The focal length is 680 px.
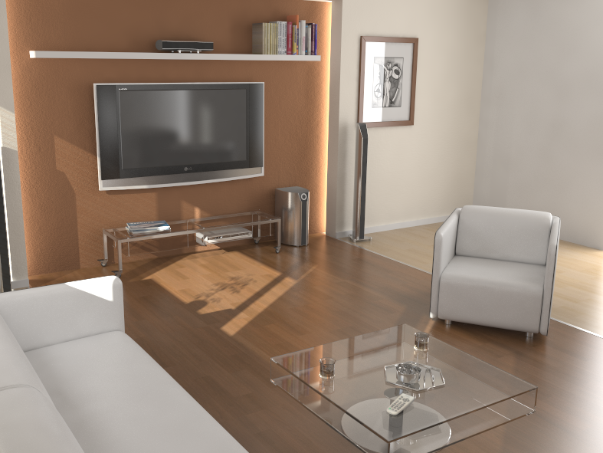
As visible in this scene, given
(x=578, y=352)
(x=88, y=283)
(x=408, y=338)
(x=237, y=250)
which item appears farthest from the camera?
(x=237, y=250)

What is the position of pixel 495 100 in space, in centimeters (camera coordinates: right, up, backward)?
(212, 139, -751)

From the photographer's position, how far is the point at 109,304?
11.4 feet

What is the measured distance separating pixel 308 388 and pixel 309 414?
0.39 m

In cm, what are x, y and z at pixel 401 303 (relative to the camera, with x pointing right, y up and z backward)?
(75, -57, -510)

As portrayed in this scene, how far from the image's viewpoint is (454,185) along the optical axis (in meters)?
7.73

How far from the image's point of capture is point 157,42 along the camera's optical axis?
5678 mm

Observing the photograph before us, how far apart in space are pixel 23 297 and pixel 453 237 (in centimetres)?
302

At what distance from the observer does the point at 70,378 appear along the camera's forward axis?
298 cm

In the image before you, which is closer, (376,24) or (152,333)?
(152,333)

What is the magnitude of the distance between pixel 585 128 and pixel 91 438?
5705 millimetres

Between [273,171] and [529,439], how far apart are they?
395 cm

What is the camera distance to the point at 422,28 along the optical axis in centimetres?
700

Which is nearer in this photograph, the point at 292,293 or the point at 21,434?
the point at 21,434

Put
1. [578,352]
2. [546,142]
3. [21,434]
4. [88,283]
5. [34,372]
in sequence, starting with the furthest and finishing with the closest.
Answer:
1. [546,142]
2. [578,352]
3. [88,283]
4. [34,372]
5. [21,434]

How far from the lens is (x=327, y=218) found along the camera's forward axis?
23.0 ft

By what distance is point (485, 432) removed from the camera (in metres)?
3.34

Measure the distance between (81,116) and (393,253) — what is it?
304 centimetres

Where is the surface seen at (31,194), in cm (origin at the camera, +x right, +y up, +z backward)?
(-218, 26, -542)

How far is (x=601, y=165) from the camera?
21.5ft

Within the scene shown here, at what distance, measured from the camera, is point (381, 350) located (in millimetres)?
3523

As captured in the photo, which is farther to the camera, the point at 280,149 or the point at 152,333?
the point at 280,149

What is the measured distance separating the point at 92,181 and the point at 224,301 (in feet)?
5.38
